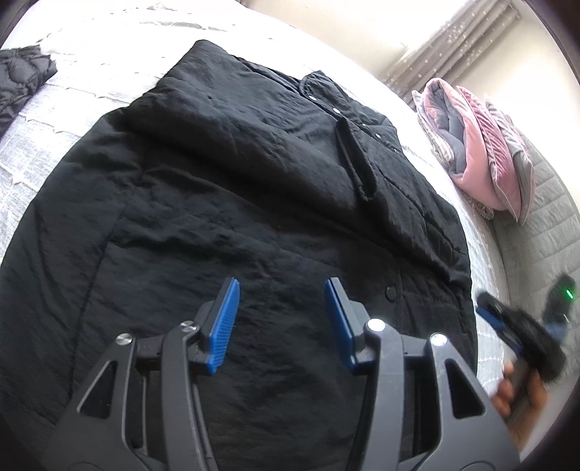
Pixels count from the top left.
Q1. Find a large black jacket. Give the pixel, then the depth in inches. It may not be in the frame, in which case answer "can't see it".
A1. <232, 202>, 6.5 in

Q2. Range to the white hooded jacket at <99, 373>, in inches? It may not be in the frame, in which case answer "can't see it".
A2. can't see it

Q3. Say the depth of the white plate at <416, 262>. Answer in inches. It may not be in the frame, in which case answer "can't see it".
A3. can't see it

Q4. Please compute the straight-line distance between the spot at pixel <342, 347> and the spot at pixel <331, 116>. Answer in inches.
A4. 11.9 in

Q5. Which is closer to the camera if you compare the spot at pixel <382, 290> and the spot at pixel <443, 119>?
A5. the spot at pixel <382, 290>

